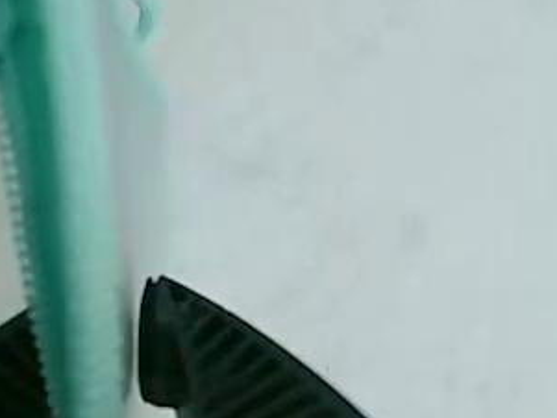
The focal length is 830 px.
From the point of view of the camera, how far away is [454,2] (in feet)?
0.975

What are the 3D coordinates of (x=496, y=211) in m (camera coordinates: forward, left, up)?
(0.298, -0.075, -0.001)

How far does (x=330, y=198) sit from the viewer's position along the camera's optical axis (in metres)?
0.284

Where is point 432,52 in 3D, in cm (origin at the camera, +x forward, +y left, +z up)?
(29.5, -5.3, 5.4)

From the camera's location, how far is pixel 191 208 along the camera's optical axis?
273mm

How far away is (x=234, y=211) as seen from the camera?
0.906 ft

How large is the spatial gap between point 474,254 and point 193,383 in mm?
202

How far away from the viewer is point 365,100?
288 millimetres

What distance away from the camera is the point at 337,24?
11.29 inches

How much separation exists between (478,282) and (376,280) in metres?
0.036

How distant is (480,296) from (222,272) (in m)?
0.089

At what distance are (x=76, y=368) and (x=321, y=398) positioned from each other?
31mm

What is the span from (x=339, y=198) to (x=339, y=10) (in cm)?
6.5

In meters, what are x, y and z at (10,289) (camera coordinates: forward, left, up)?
(0.259, 0.085, -0.026)

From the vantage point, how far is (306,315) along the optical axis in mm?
281

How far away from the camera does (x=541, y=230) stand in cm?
30.2

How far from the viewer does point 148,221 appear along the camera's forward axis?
0.873 feet

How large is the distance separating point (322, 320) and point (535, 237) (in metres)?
0.081
